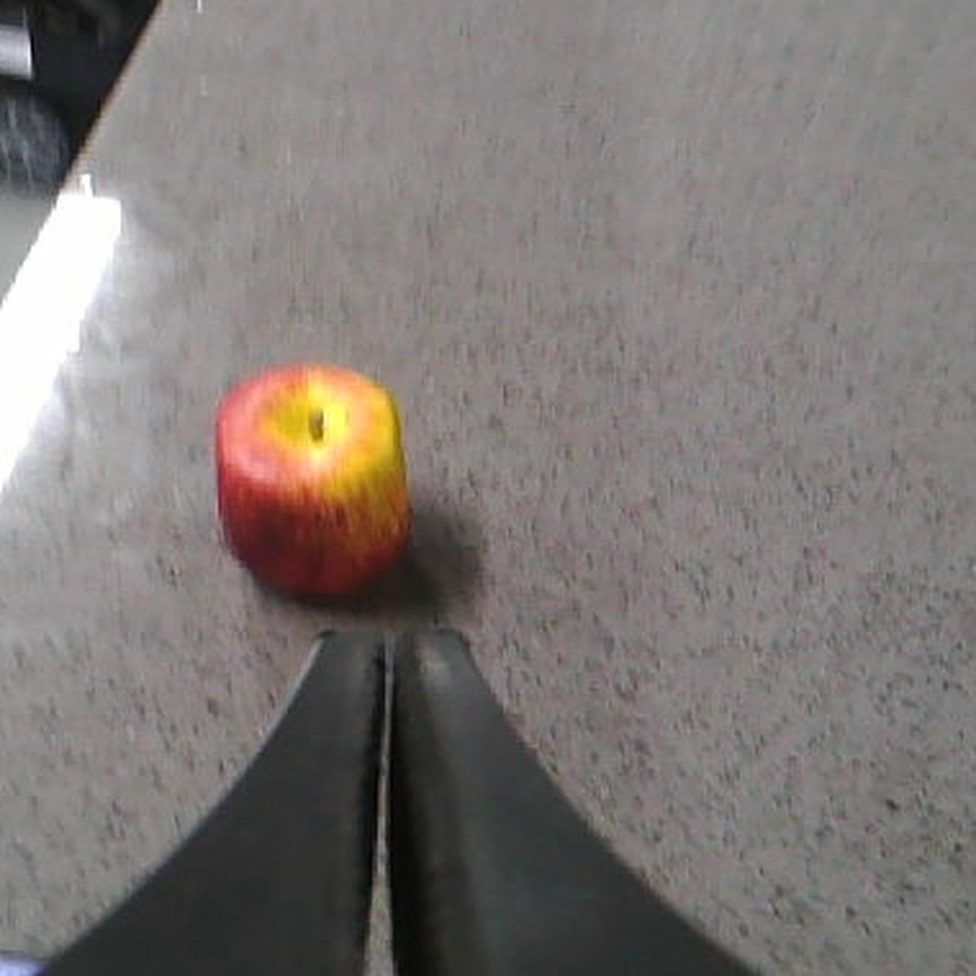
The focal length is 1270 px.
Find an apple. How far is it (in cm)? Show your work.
Location: (314, 481)
Opposite edges: (313, 366), (313, 597)
Span in pixels = 597 − 366 = 231 px
Actual span ≈ 7.9 cm
Distance = focal length × actual span / span in pixels = 1270 × 7.9 / 231 = 43.4 cm
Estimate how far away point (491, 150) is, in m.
0.66
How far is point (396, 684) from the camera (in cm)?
11.1
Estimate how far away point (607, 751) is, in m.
0.41
